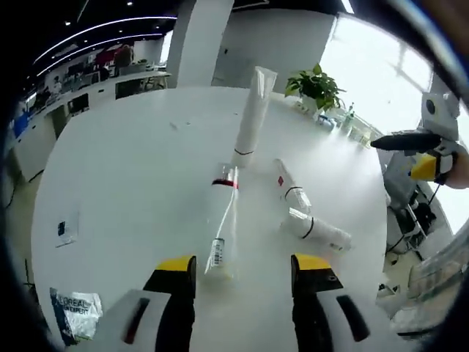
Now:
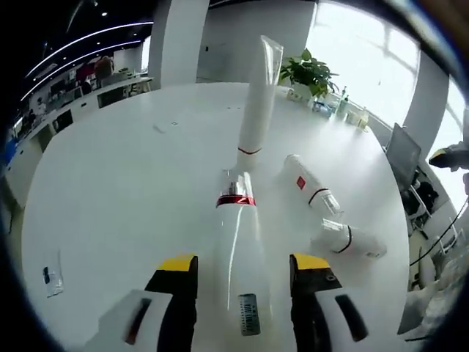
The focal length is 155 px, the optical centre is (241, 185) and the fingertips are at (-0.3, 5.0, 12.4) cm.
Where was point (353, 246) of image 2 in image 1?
[316, 234]
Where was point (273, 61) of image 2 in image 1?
[264, 86]
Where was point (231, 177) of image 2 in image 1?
[225, 170]
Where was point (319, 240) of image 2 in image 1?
[286, 226]
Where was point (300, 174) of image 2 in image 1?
[281, 174]
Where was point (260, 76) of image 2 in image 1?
[254, 95]
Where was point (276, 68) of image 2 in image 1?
[268, 91]
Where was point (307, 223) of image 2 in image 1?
[280, 213]
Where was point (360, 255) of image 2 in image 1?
[323, 245]
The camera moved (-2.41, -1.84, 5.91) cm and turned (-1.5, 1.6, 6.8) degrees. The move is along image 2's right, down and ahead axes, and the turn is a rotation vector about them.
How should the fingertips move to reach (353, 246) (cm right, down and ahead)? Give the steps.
Same point in image 1: (316, 234)
Lens distortion: too large to triangulate
Depth ≈ 13.3 cm
Right of the camera ≈ 12.9 cm
Down from the camera ≈ 6.9 cm
From the fingertips = (right, down, depth) - fingertips = (12.9, 6.9, 13.3) - (-0.3, 5.0, 12.4) = (13.2, 1.9, 0.9) cm
Between the fingers? no
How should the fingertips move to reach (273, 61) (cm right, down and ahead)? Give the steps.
Same point in image 1: (264, 86)
Lens distortion: too large to triangulate
Depth ≈ 13.0 cm
Right of the camera ≈ 3.6 cm
Down from the camera ≈ -13.8 cm
From the fingertips = (right, down, depth) - fingertips = (3.6, -13.8, 13.0) - (-0.3, 5.0, 12.4) = (3.9, -18.8, 0.6) cm
Between the fingers? no
